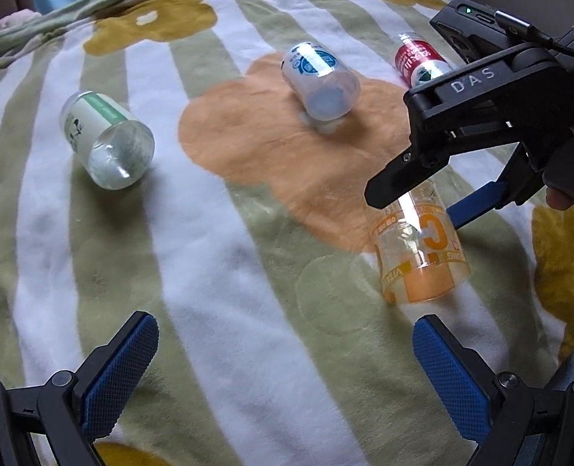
**Quick one: depth of the red-labelled cup near (x=419, y=64)? Roughly is fine.**
0.31 meters

**What's nearer the camera in this picture, pixel (x=425, y=458) or pixel (x=128, y=365)?**
pixel (x=128, y=365)

**How far off is the green-labelled cup near (x=108, y=140) from the orange cup near (x=421, y=248)? Roughly is fine.**
0.24 meters

**What's the distance to pixel (x=194, y=429) from the camera position? Roughly is fine.**
0.15 meters

**Along the camera's viewing axis, how much farther is the blue-labelled cup near (x=319, y=80) than the orange cup near (x=421, y=248)? Roughly is fine.**
0.10 meters

**camera distance: pixel (x=425, y=38) less than the green-labelled cup near (x=108, y=140)?**
no

**What distance is pixel (x=530, y=354) from the camera at? Roughly is fine.**
0.18 meters

**What depth does the camera see pixel (x=477, y=240) at? Roughly is fine.**
0.23 meters

